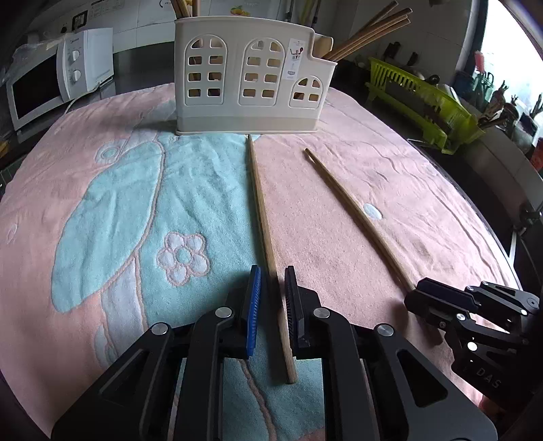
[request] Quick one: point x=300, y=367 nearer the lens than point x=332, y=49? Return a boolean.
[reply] True
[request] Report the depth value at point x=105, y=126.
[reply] 22.4 centimeters
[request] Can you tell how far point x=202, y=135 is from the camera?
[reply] 22.2 centimeters
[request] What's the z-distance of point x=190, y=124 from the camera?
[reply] 21.9 centimeters
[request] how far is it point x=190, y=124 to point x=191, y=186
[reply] 10.2 centimeters
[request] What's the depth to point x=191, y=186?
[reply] 17.0 centimeters
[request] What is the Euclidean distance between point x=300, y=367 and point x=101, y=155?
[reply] 28.8 centimeters
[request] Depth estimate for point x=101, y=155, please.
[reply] 17.9 centimeters
